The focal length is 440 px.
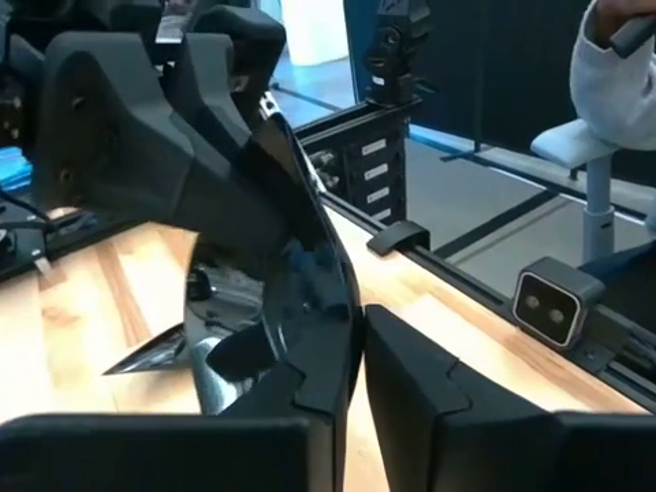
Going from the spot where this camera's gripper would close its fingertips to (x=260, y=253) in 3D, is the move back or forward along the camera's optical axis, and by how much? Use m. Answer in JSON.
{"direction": "forward", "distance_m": 0.034}

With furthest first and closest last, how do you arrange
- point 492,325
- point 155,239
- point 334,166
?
point 334,166
point 155,239
point 492,325

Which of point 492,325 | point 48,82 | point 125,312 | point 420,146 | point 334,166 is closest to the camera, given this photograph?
point 48,82

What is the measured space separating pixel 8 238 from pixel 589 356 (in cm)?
59.1

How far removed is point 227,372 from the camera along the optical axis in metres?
0.155

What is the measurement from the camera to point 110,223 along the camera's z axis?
53.7 centimetres

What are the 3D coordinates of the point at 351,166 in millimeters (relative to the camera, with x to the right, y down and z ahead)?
(37, -125, 694)

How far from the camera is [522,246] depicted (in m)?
1.777

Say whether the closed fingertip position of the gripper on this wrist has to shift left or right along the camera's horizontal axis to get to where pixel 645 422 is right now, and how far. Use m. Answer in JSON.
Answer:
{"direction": "right", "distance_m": 0.018}

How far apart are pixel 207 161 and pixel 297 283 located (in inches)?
1.79

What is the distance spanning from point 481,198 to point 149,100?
214.0 cm

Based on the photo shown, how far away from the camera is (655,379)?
0.277 meters

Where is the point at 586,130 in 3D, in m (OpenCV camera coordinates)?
(0.424, -0.189, 0.731)

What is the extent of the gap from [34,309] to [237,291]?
394 mm

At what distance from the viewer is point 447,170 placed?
94.74 inches

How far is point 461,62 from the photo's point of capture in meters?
2.401

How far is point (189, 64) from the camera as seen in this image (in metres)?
0.153

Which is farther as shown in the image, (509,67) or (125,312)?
(509,67)

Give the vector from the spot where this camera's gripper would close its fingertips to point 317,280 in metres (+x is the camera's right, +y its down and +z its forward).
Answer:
(-0.010, -0.010, 0.014)

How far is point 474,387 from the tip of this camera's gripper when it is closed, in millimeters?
46

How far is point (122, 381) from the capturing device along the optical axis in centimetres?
34.4

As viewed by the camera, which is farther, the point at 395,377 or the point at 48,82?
the point at 48,82

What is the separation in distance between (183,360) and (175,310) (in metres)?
0.072

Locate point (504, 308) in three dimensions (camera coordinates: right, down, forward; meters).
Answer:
(0.139, 0.049, 0.350)

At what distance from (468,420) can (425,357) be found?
2.1 cm

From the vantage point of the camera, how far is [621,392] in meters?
0.279

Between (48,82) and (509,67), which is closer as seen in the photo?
(48,82)
